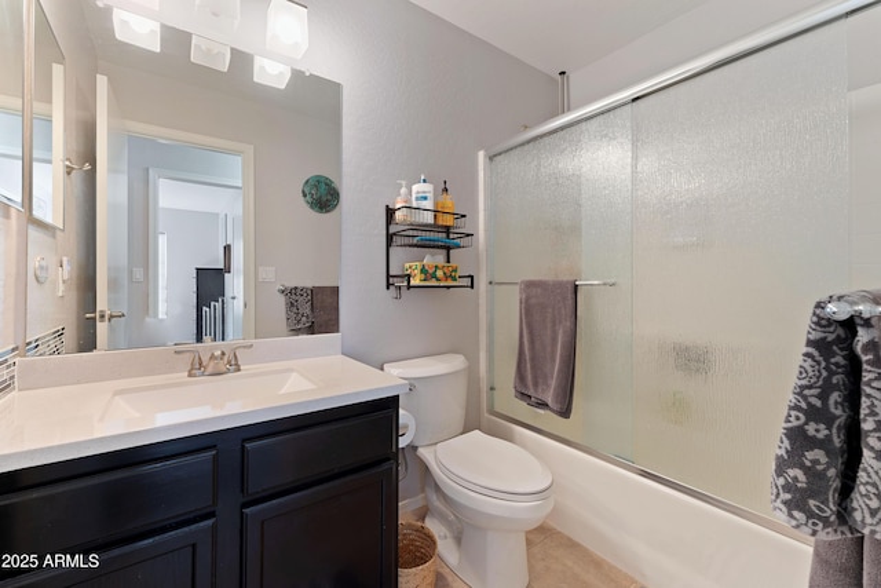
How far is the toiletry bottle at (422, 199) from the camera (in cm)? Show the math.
Edge pixels: (422, 174), (422, 223)
True size ≈ 21.2 cm
Apparent size = 223 - 174 = 49 px
Focal length ≈ 380 px
Distance from the camera = focal length · true size / apparent size = 380 · 21.2 / 49 = 164.4 cm
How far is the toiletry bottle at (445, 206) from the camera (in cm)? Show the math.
Edge pixels: (445, 179), (445, 226)
True size ≈ 21.5 cm
Apparent size = 226 - 179 = 47 px
Distance from the camera = focal length · true size / apparent size = 380 · 21.5 / 47 = 173.8 cm
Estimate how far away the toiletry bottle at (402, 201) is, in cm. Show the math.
Edge pixels: (402, 180), (402, 222)
True size ≈ 18.1 cm
Apparent size = 222 - 180 = 42 px
Distance from the camera = focal length · true size / apparent size = 380 · 18.1 / 42 = 163.8 cm
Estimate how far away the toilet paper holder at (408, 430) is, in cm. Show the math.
Edge pixels: (404, 409), (403, 448)
True size ≈ 14.9 cm
Apparent size = √((404 - 403)² + (448 - 409)²) = 39 px
Distance from the camera = focal length · true size / apparent size = 380 · 14.9 / 39 = 145.2 cm
